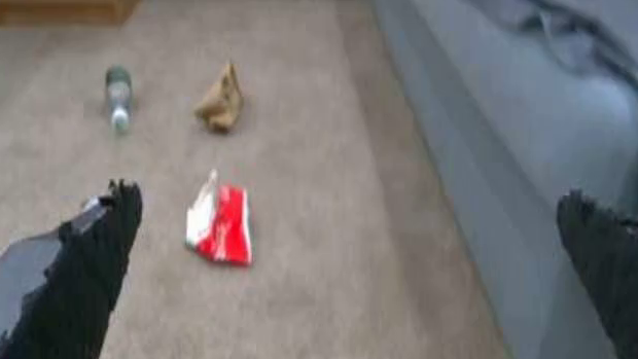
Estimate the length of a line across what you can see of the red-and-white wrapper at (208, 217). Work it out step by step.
Actual size ≈ 10.1 cm
Endpoints: (186, 217), (248, 217)
Size in pixels = 248 − 186 = 62 px
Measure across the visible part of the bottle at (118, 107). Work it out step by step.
Actual size ≈ 14.5 cm
Endpoints: (118, 66), (118, 132)
Size in pixels = 132 − 66 = 66 px
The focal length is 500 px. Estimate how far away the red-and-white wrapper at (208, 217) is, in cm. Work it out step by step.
Depth = focal length × actual size / size in pixels = 500 × 10.1 / 62 = 81.5 cm
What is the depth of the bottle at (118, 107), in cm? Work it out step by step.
Depth = focal length × actual size / size in pixels = 500 × 14.5 / 66 = 109.8 cm
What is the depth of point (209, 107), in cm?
104.0
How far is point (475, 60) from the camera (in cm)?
69.7
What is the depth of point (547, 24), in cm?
52.7
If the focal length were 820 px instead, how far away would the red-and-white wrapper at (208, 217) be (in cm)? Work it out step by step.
Depth = focal length × actual size / size in pixels = 820 × 10.1 / 62 = 133.6 cm
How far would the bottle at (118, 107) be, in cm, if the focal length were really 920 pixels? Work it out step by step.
Depth = focal length × actual size / size in pixels = 920 × 14.5 / 66 = 202.1 cm
